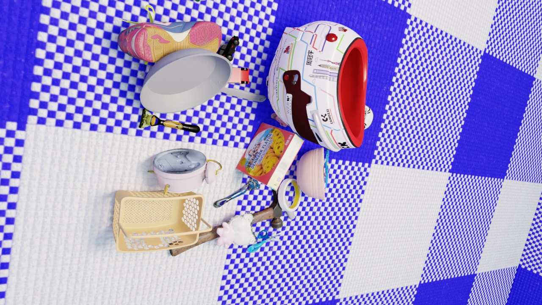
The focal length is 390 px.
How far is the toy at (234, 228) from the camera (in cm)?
100.5
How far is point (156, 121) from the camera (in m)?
0.87
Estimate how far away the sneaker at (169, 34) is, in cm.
81.7
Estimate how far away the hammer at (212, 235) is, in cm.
103.2
